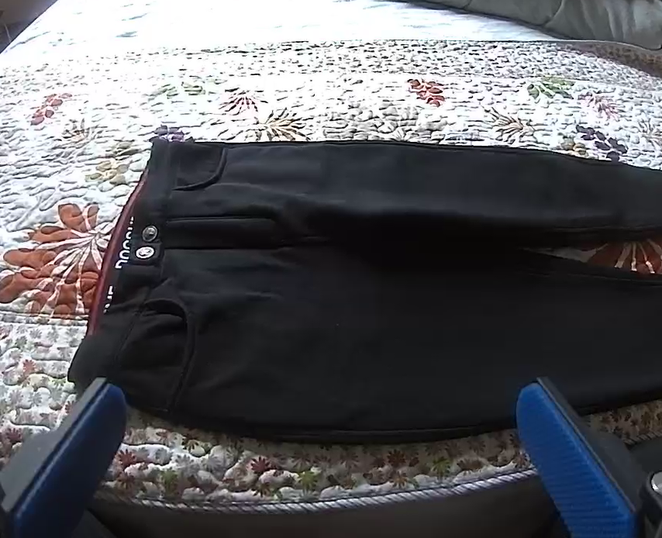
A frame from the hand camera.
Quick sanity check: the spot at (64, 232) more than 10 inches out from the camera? yes
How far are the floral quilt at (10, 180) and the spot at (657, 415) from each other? ~30.2 inches
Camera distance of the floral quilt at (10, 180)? ~19.9 inches
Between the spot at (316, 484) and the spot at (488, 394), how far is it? ~5.9 inches
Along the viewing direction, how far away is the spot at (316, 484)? ~12.5 inches
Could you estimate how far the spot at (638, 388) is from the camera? ~13.9 inches
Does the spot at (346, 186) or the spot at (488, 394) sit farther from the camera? the spot at (346, 186)
